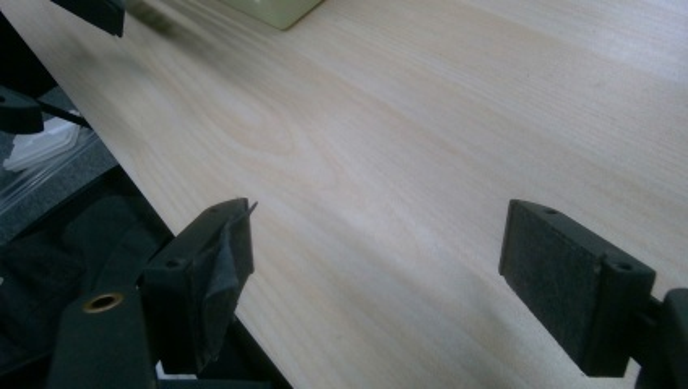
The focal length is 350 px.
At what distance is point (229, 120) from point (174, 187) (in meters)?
0.044

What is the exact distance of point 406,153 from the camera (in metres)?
0.155

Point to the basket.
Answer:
(278,12)

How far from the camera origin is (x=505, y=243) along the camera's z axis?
0.316 feet

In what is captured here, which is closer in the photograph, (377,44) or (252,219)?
(252,219)

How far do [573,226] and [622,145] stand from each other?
0.089 metres

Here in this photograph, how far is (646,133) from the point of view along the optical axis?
0.455 ft

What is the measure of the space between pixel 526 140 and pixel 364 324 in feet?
0.329

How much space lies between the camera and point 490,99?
16.0 centimetres

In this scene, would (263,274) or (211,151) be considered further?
(211,151)

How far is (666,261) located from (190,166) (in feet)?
0.638

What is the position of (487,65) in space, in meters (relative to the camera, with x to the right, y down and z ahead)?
(0.070, -0.062, 0.170)

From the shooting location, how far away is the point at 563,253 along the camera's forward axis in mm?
73

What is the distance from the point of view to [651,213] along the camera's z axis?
0.124 metres

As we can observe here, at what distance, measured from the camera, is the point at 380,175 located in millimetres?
152

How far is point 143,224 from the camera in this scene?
10.75 inches

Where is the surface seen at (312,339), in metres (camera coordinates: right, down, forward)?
(-0.011, 0.052, 0.125)

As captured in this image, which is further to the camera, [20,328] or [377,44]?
[20,328]
